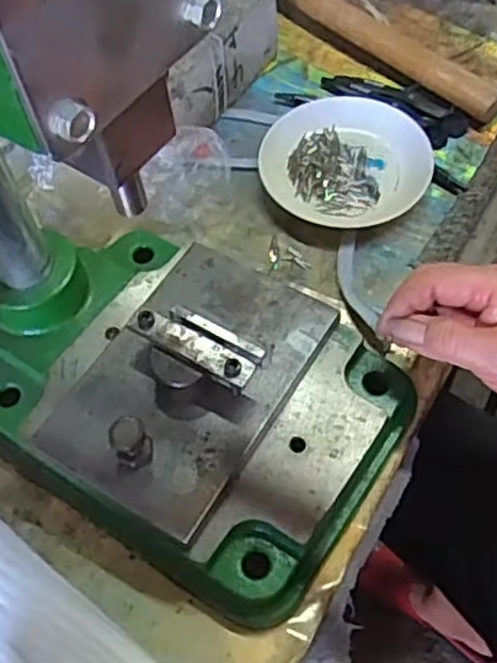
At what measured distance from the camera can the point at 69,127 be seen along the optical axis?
19.2 centimetres

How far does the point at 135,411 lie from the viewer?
0.380 m

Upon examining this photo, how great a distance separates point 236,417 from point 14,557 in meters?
0.126

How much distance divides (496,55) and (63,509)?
0.461 m

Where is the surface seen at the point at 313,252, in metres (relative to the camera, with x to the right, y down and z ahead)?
(0.044, -0.053, 0.484)

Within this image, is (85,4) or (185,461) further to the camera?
(185,461)

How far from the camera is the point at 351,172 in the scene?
1.683ft

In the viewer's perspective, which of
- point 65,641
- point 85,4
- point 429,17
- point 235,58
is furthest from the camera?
point 429,17

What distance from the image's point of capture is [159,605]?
380 mm

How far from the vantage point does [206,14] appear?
0.214m

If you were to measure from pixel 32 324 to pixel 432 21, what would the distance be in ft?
1.333

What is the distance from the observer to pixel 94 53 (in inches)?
7.47

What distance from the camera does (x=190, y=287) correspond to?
16.45 inches

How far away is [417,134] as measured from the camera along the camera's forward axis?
0.508 meters

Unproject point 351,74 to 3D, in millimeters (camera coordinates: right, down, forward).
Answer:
(82, -203, 567)

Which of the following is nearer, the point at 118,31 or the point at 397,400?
the point at 118,31

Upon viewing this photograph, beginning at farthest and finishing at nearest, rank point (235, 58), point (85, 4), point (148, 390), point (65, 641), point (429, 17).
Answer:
1. point (429, 17)
2. point (235, 58)
3. point (148, 390)
4. point (65, 641)
5. point (85, 4)

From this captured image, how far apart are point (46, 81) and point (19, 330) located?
269 mm

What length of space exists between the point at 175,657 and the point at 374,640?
0.556 meters

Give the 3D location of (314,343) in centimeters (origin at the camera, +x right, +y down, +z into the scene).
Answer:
(3.6, 0.6, 39.3)

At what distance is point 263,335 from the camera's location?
0.399 m

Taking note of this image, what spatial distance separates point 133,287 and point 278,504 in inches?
6.15

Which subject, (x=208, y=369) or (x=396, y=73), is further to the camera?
(x=396, y=73)
